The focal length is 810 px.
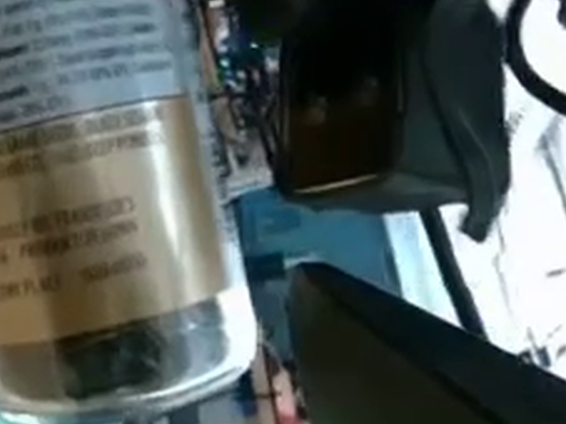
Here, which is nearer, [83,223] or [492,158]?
[83,223]

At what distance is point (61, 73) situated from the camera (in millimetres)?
137

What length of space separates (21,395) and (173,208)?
1.73 inches

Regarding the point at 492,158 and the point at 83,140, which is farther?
the point at 492,158

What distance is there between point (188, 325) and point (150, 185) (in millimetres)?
26

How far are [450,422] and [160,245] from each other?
0.073 metres

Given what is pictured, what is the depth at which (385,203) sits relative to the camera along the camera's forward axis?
209mm

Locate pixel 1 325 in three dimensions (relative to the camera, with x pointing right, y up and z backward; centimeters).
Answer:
(-5.0, -2.1, -14.1)

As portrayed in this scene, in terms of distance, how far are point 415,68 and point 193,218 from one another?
73 millimetres

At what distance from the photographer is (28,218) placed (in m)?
0.138

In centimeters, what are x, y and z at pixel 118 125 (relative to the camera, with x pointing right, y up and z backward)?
(-2.9, 1.5, -14.1)

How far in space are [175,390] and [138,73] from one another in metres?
0.057

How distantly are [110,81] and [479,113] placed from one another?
0.098 meters

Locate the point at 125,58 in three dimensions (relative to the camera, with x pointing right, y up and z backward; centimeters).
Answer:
(-2.8, 2.7, -14.2)

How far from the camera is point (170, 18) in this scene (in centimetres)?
15.3

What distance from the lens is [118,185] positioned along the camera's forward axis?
0.141 meters

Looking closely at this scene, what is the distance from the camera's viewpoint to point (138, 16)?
0.144 meters

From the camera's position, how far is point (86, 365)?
14.1 centimetres

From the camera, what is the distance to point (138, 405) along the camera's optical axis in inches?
5.65

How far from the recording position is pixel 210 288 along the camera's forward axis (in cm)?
15.2
